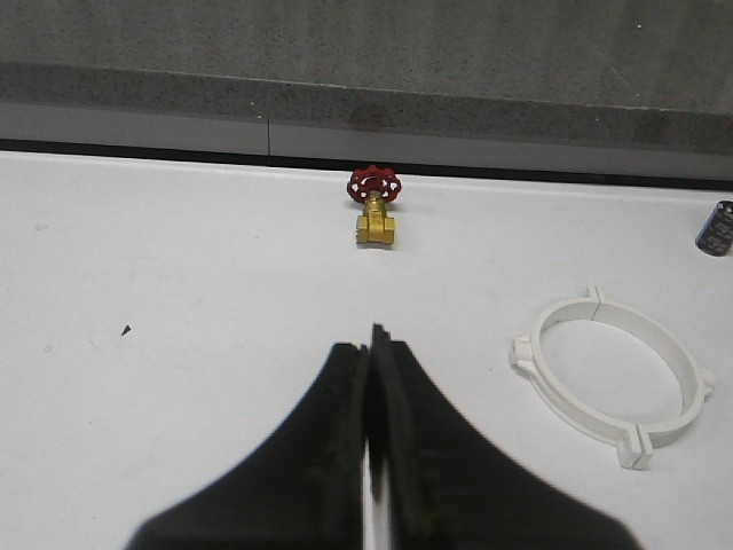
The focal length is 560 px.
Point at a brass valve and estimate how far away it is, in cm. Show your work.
Location: (372, 186)
Opposite edges: (366, 242), (377, 168)
Size in pixels = sqrt((377 - 366)^2 + (242 - 168)^2) = 75 px
Real size ≈ 7.3 cm
Depth = focal length * real size / size in pixels = 560 * 7.3 / 75 = 54.5 cm
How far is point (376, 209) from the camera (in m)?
0.513
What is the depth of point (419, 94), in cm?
54.0
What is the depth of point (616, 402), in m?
0.405
